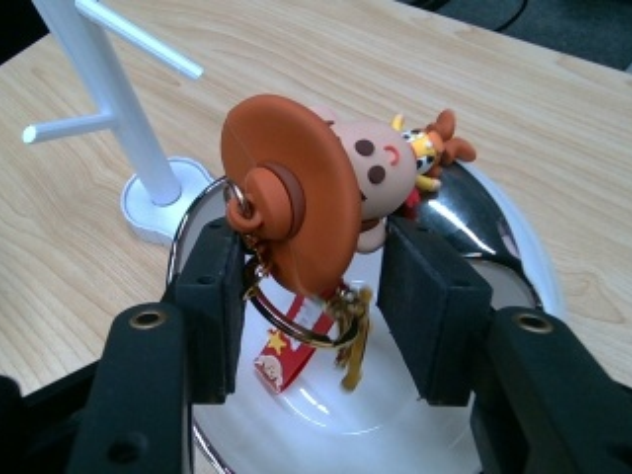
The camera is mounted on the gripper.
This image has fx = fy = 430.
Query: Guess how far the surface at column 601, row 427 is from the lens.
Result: 5.2 cm
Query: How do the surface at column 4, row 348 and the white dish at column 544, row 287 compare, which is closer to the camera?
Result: the white dish at column 544, row 287
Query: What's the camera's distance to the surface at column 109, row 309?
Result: 23.9 cm
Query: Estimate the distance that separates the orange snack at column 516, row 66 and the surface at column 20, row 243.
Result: not visible
